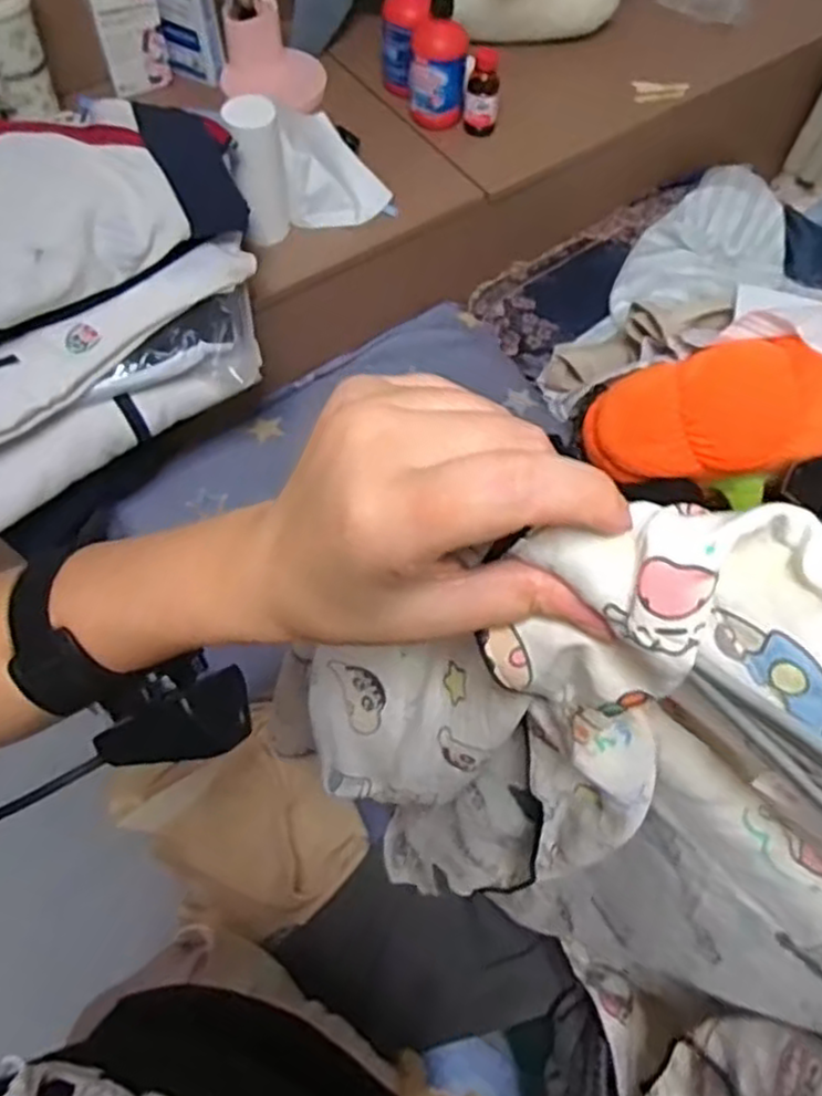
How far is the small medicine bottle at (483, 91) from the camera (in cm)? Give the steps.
Opposite edges: (487, 47), (478, 137)
Actual span ≈ 11.9 cm
Span in pixels = √((487 − 478)² + (137 − 47)²) = 90 px
Focal length ≈ 790 px
Distance = focal length × actual span ÷ span in pixels = 790 × 11.9 ÷ 90 = 104.5 cm
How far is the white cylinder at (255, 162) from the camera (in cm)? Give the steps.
Opposite edges: (244, 94), (277, 245)
Actual span ≈ 17.3 cm
Span in pixels = √((277 − 244)² + (245 − 94)²) = 155 px
Distance = focal length × actual span ÷ span in pixels = 790 × 17.3 ÷ 155 = 88.2 cm
